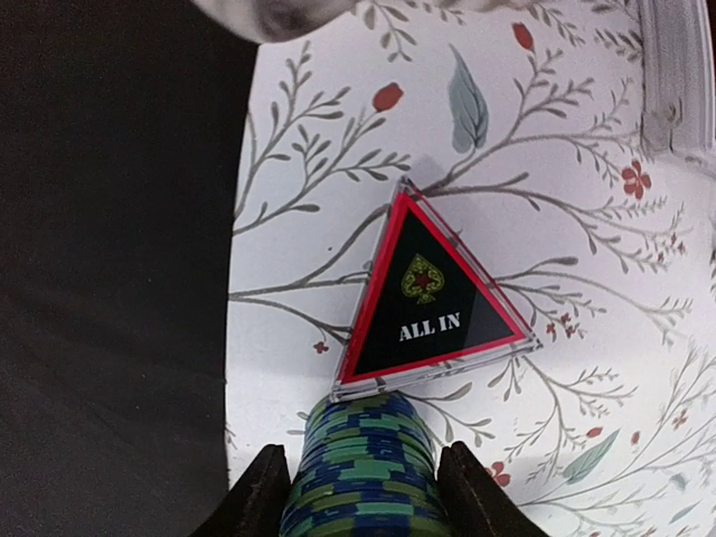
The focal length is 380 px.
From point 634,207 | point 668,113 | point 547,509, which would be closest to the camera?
point 668,113

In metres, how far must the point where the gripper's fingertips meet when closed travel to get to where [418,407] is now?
0.03

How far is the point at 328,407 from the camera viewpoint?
11.2 centimetres

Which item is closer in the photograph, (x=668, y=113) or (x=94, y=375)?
(x=668, y=113)

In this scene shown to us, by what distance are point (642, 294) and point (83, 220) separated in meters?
0.20

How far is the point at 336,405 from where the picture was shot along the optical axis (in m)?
0.11

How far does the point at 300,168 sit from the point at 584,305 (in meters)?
0.10

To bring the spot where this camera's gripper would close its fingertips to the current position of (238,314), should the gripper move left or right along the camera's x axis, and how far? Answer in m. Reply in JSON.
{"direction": "left", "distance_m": 0.038}

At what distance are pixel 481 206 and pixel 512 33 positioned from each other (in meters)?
0.06

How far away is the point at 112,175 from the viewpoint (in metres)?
0.10

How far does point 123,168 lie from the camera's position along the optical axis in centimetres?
9.9

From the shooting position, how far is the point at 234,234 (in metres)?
0.11

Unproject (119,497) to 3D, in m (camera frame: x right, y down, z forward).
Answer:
(-0.107, 0.103, 0.125)

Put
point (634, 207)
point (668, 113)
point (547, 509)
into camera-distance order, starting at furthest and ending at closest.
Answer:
point (547, 509)
point (634, 207)
point (668, 113)

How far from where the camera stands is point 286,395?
0.12 m

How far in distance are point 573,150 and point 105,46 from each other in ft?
0.51

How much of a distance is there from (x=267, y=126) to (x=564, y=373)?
129mm

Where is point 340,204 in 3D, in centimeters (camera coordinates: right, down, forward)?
(-0.5, -1.7, 10.6)

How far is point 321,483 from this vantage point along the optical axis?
72mm

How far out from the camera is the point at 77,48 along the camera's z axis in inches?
3.49

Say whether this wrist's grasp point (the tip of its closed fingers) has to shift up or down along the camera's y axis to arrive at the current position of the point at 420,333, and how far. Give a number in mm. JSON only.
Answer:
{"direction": "up", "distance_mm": 32}

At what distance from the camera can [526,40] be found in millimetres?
98

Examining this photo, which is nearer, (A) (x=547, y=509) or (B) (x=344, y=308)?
(B) (x=344, y=308)

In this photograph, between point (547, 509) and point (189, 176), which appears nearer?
point (189, 176)

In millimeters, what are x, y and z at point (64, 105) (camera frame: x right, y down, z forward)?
(-99, -53, 93)

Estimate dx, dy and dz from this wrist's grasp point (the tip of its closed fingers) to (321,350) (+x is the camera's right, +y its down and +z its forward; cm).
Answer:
(-1.3, -2.6, 2.1)

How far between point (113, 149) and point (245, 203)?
48 millimetres
